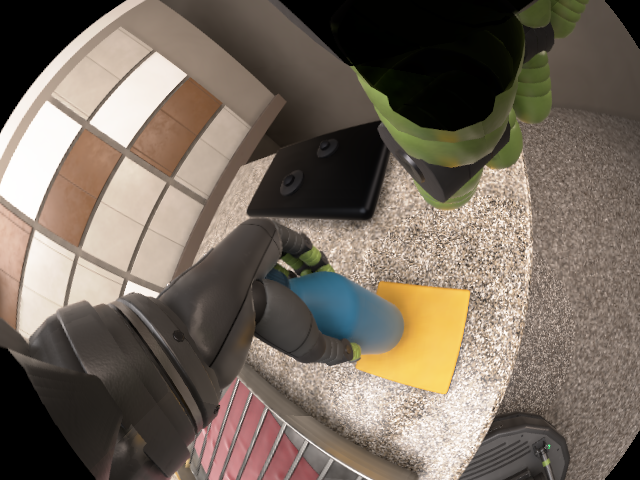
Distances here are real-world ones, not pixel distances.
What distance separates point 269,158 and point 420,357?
0.75 m

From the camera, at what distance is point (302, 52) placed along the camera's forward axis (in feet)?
4.22

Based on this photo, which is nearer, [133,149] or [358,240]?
[358,240]

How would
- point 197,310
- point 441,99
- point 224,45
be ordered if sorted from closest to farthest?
point 441,99 → point 197,310 → point 224,45

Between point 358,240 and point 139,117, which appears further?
point 139,117

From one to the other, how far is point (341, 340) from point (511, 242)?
25.1cm

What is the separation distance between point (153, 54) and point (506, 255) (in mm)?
1446

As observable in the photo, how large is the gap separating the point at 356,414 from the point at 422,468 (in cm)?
12.4

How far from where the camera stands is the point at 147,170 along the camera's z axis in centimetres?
74.2

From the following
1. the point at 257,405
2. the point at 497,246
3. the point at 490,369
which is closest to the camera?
the point at 490,369

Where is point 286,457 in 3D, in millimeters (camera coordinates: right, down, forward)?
(-56, 361, 245)

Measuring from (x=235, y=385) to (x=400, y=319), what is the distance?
369 mm

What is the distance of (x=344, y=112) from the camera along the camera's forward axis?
1793 mm

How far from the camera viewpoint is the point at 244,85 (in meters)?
1.03

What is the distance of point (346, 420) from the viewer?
0.24 m

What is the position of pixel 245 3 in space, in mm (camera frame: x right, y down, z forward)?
(-532, -1689, 890)

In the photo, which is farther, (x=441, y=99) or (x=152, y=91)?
(x=152, y=91)

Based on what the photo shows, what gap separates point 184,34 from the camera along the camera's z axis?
0.68m

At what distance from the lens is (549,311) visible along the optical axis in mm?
550

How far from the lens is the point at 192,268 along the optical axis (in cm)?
8.7

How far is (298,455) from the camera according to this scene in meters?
0.23

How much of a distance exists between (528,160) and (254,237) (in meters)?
1.47

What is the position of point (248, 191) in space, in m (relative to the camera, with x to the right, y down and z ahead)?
(-0.248, -0.168, 0.740)
